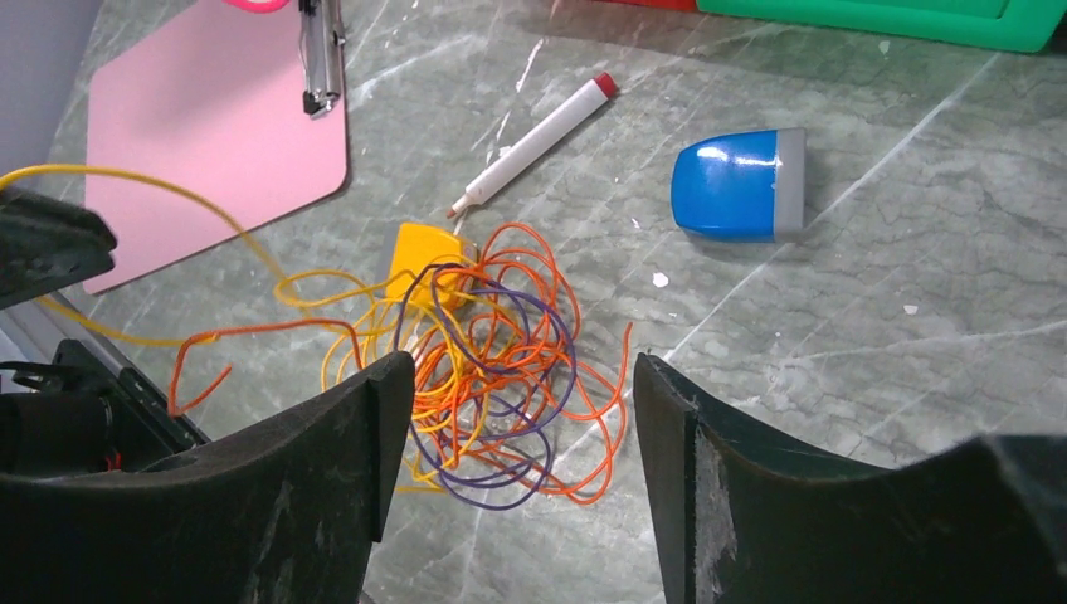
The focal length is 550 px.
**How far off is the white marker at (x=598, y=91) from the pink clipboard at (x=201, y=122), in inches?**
13.3 inches

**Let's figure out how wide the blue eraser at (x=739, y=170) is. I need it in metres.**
0.051 metres

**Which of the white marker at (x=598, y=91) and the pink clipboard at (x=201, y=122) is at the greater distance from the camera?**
The pink clipboard

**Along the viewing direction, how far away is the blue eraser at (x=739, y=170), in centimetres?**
22.0 centimetres

